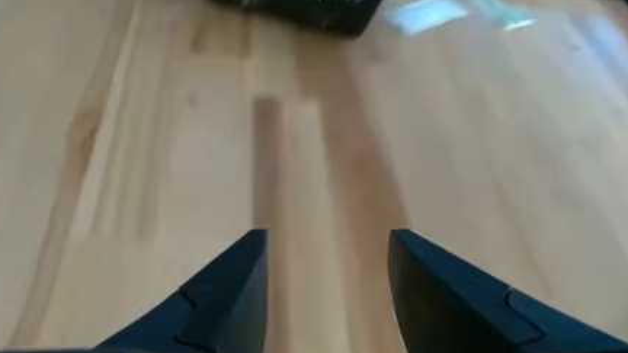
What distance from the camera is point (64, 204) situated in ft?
0.754

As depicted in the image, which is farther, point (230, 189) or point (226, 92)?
point (226, 92)

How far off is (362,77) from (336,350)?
201mm

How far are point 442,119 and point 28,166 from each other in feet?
0.848

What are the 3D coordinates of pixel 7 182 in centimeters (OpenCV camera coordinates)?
(-15.6, 0.3, 23.1)

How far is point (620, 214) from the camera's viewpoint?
0.305 meters

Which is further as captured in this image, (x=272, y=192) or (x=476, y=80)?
(x=476, y=80)

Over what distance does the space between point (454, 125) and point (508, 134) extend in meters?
0.040

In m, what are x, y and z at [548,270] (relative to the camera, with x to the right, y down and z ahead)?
(0.129, 0.052, 0.265)

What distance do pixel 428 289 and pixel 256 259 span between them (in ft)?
0.102

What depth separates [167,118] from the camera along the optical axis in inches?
11.03

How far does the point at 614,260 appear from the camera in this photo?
279 mm

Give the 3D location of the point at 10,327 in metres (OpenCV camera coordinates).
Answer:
(-0.126, 0.063, 0.189)

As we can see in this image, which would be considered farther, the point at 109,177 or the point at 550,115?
the point at 550,115

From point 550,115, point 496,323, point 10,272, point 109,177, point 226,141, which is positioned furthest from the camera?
point 550,115

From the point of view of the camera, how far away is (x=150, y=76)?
30.0cm

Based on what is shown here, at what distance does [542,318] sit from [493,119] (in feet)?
0.981

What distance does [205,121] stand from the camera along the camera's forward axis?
28.5cm

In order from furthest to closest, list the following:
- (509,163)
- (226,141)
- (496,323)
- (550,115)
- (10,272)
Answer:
(550,115)
(509,163)
(226,141)
(10,272)
(496,323)

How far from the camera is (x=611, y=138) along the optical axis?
0.356 m

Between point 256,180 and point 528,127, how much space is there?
0.680ft

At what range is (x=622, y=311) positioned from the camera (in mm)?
257

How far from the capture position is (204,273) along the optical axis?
8.0 cm
